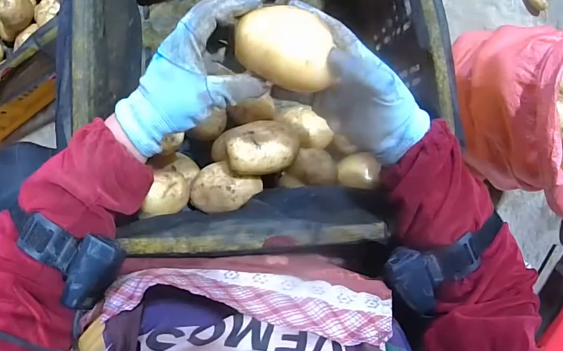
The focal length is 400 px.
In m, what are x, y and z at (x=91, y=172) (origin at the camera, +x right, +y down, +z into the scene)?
(-0.151, -0.001, 0.288)

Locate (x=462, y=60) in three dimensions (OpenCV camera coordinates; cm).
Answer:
(34.9, -19.6, 65.8)

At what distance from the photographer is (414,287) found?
1.136 feet

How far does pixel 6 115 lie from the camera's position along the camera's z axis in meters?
0.684

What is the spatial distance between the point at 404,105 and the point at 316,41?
0.094 meters

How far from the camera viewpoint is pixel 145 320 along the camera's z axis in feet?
0.843

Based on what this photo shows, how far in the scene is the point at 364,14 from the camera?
0.534 metres

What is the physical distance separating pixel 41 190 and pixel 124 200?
7.2 cm

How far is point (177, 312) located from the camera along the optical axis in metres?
0.272

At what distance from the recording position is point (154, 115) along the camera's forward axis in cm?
30.3

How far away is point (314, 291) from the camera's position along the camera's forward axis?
0.315 metres

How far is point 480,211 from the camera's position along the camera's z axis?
0.331m

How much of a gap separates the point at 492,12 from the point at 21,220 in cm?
107.5

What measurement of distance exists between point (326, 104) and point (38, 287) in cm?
30.6

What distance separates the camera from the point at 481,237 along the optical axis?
13.08 inches

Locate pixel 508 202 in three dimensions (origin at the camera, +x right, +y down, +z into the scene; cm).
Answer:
(58.0, 7.8, 87.0)
